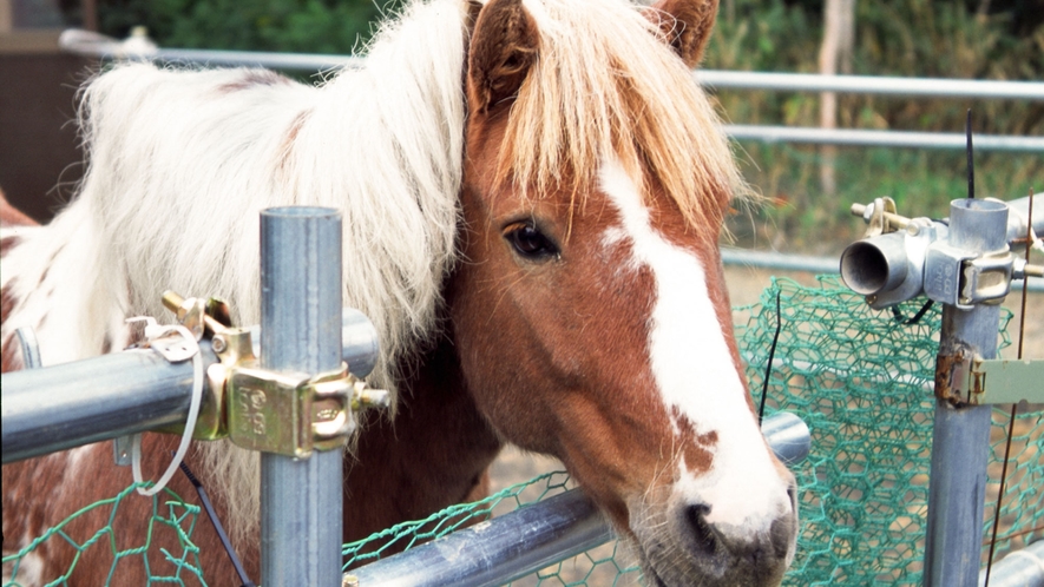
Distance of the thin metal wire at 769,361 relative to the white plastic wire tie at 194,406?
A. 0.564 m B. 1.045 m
A. 0.564 m
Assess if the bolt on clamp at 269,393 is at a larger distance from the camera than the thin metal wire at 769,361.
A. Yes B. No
B. No
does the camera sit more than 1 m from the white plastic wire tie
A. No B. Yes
A. No
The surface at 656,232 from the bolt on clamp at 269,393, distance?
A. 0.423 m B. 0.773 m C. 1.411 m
A. 0.423 m
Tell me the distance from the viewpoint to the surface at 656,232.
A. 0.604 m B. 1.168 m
B. 1.168 m
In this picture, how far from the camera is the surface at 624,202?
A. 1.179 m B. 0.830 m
A. 1.179 m
